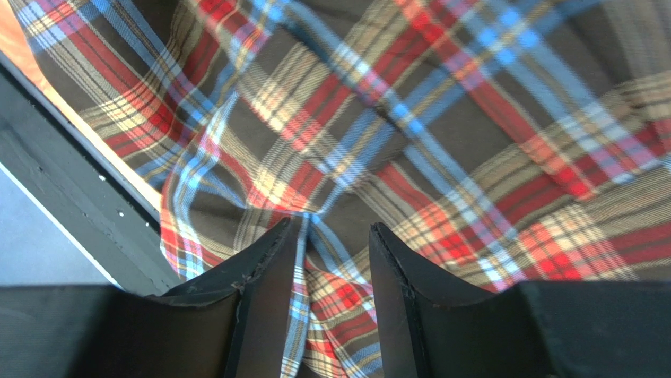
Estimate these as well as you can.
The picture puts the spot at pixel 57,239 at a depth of 436 mm.
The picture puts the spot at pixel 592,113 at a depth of 185 mm.
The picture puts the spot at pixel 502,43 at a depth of 188 mm.
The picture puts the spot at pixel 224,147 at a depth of 260 mm.
